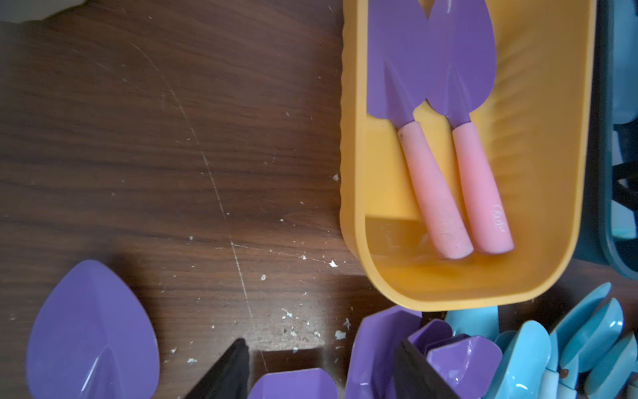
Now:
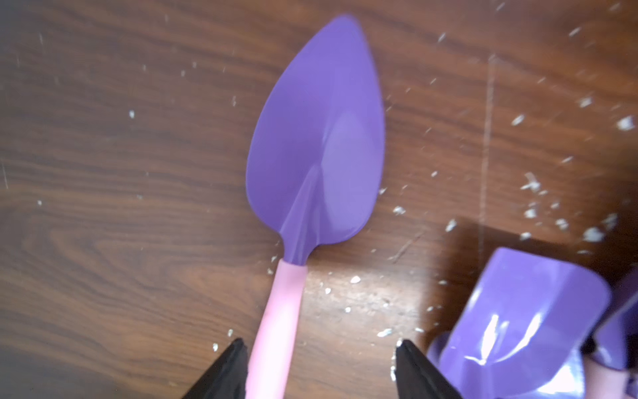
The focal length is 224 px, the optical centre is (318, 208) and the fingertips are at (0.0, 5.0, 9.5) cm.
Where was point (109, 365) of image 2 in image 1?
out of view
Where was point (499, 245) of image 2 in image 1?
[269, 369]
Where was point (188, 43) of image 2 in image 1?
out of view
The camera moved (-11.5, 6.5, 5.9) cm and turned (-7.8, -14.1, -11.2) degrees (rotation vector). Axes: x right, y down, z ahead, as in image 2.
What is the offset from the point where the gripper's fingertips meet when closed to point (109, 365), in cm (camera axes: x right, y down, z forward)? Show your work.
Match in image 1: out of view, so can't triangulate
Estimated depth ≈ 15.8 cm
Right of the camera ≈ -14.9 cm
Down from the camera ≈ 10.4 cm
Offset = (right, down, depth) − fingertips = (-14.9, 10.4, 15.8) − (0.0, 5.0, 9.5) = (-14.9, 5.4, 6.3) cm
Would the fingertips close on that exact spot? no
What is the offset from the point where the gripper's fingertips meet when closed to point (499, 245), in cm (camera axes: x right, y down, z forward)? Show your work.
Match in image 1: (269, 369)
Lens distortion: small
With the camera's turn undone = (269, 369) rotated by (7.8, 14.1, 11.2) degrees = (302, 316)
Parallax in x = 302 − 499 = -197 px
Pixels from centre = 302 − 318 = -16 px
Depth = (focal length × move right − pixels from centre × move ahead) ÷ parallax = (224 × (-11.5) − (-16) × 5.9) ÷ (-197) = (-2576 − (-94.4)) ÷ (-197) = -2481.6 ÷ (-197) = 12.6 cm
Right of the camera ≈ 10.2 cm
Down from the camera ≈ 1.9 cm
Offset = (right, down, depth) − fingertips = (10.2, 1.9, 12.6) − (0.0, 5.0, 9.5) = (10.2, -3.1, 3.1) cm
Would the fingertips close on that exact spot? no
